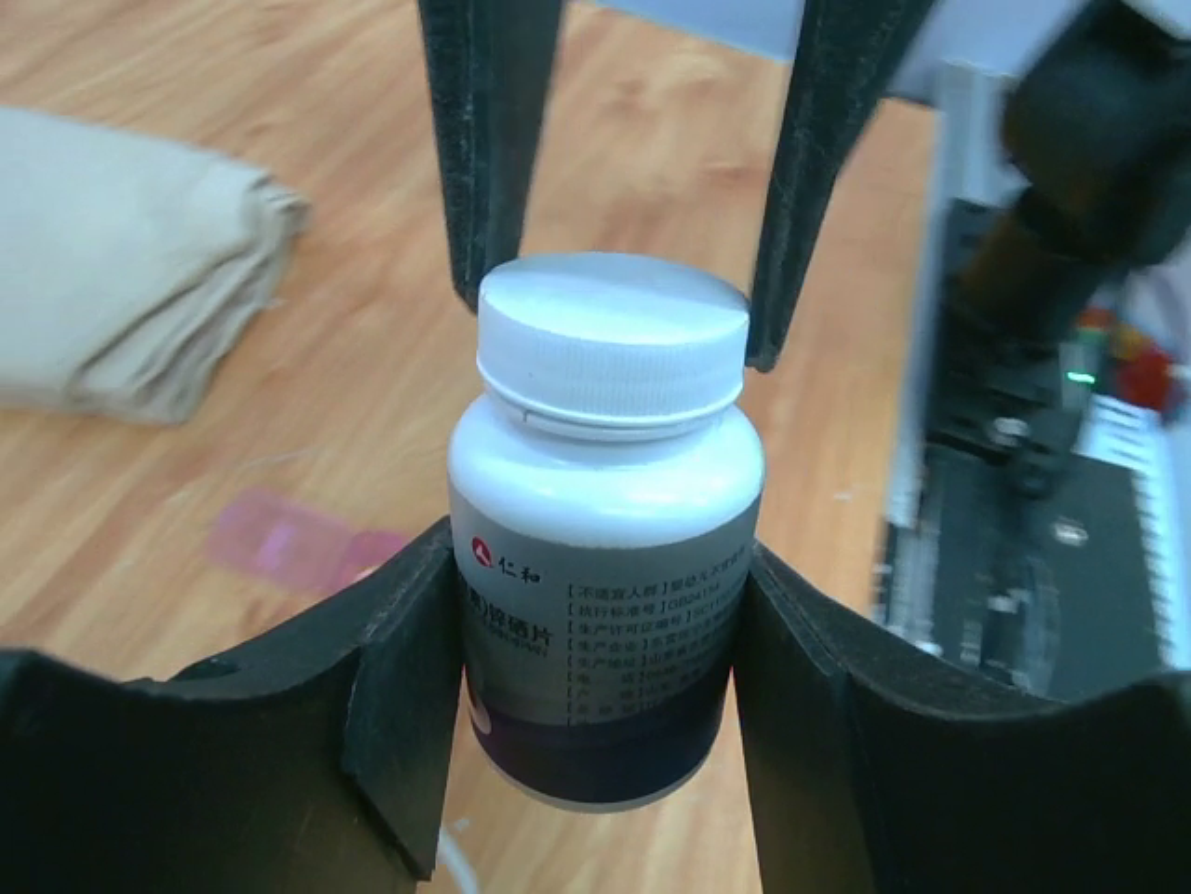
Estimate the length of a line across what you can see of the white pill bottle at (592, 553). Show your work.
Physical span: about 9.1 cm
Endpoints: (554, 804), (639, 255)
Span in the image = sqrt((639 - 554)^2 + (804 - 255)^2) = 556 px
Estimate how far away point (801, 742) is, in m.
0.092
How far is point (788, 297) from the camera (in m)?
0.099
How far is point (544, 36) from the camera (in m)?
0.097
